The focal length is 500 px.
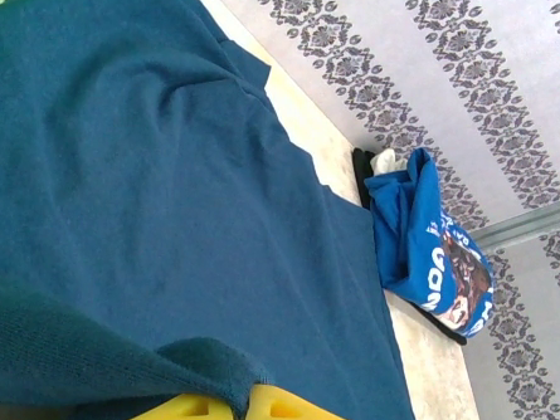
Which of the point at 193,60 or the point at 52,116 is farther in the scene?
the point at 193,60

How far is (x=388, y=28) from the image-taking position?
64.4 cm

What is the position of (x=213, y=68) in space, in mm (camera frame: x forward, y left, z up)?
(440, 60, 125)

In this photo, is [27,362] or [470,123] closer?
[27,362]

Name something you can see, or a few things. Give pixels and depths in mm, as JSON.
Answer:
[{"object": "navy cloth", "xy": [93, 176], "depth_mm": 292}]

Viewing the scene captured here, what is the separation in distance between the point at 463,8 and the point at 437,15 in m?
0.03

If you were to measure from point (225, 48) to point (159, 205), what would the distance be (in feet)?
0.75

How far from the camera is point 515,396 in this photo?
858 mm

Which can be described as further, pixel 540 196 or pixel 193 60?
pixel 540 196

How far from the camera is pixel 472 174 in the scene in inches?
34.67

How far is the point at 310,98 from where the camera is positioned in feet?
2.38

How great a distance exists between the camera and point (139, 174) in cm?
32.6

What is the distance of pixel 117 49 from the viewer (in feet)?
1.18

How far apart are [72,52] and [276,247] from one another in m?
0.23

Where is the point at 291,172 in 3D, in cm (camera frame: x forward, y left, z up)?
(49.4, -1.0, 3.6)

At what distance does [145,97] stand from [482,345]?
0.81 metres

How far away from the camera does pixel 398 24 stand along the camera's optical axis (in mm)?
642

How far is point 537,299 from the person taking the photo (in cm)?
91.7
